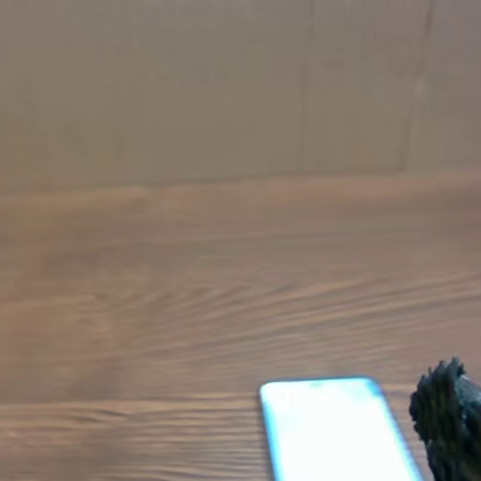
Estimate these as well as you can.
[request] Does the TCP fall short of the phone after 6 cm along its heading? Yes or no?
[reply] Yes.
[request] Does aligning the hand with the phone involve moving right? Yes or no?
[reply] Yes.
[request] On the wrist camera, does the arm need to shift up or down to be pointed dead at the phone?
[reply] Down.
